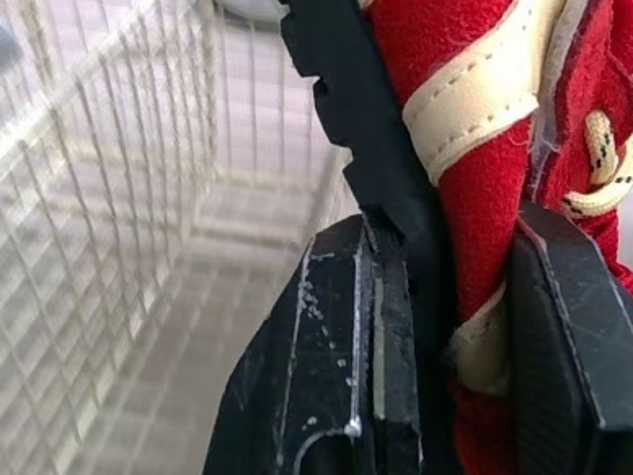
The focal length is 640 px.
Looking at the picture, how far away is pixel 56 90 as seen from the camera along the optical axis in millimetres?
158

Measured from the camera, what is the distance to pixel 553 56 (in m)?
0.083

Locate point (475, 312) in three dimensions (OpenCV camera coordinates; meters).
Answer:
(0.021, 0.010, 0.084)

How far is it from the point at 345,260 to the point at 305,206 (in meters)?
0.281

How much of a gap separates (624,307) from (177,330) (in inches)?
9.84

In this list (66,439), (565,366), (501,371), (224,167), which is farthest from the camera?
(224,167)

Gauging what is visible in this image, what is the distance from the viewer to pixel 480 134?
7.9 cm

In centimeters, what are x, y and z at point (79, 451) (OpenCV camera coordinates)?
(-8.8, 7.9, 25.5)

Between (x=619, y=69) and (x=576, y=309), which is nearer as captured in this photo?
(x=576, y=309)

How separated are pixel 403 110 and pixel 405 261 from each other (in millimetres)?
20

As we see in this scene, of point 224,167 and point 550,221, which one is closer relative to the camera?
point 550,221

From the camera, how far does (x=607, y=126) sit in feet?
0.361

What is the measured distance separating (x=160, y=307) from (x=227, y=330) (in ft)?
0.108

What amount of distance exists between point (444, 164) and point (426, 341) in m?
0.025

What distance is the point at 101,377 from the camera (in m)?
0.276

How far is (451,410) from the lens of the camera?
3.59 inches

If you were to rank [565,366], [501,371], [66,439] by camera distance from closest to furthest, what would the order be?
[565,366] → [501,371] → [66,439]

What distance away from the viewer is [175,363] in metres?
0.284

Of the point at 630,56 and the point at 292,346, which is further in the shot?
the point at 630,56

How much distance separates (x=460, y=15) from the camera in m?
0.080

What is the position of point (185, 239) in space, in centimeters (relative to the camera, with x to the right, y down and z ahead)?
(-6.5, 0.0, 33.1)

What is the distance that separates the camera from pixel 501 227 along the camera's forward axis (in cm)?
8.1

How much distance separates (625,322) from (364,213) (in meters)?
0.038
